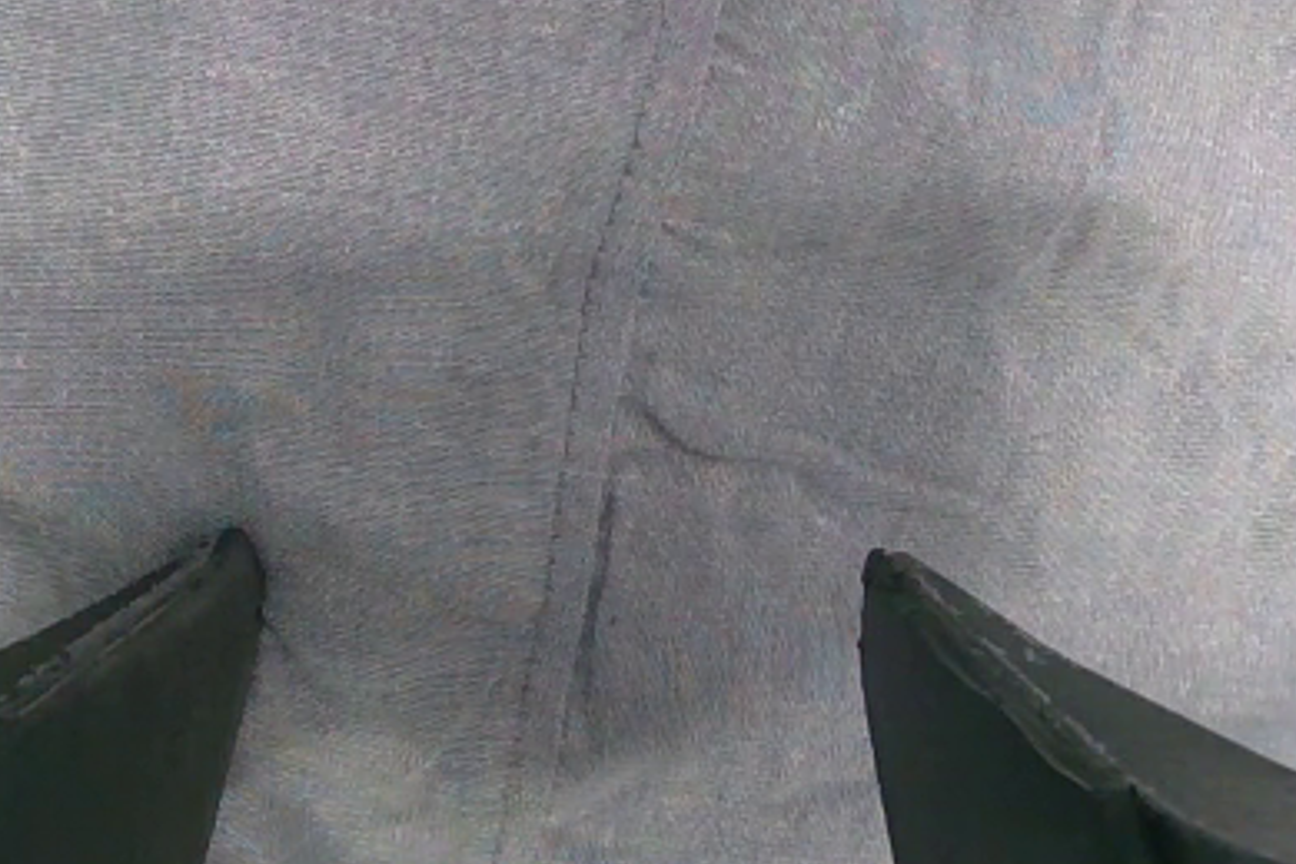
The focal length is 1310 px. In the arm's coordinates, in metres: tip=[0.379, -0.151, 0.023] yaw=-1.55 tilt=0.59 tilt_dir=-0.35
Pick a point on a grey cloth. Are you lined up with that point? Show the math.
Grey cloth: at (596, 127)
Where the gripper would land: (534, 532)
Gap right in the image ~ 0.007 m
Gap up in the image ~ 0.049 m
Image right, in the arm's axes = (cos(yaw), sin(yaw)) = (cos(-1.55), sin(-1.55)) = (0.021, -1.000)
Image up, in the arm's axes = (-sin(yaw), cos(yaw)) = (1.000, 0.021)
Move = gap right * image right + gap up * image up = 0.007 * (0.021, -1.000) + 0.049 * (1.000, 0.021) = (0.049, -0.006) m
Target = tip + move = (0.379, -0.151) + (0.049, -0.006) = (0.428, -0.157) m
Length of the move = sqrt(0.049**2 + (-0.006)**2) = 0.049 m
Lined up (within 0.02 m)? 0.049 >= 0.02, so no
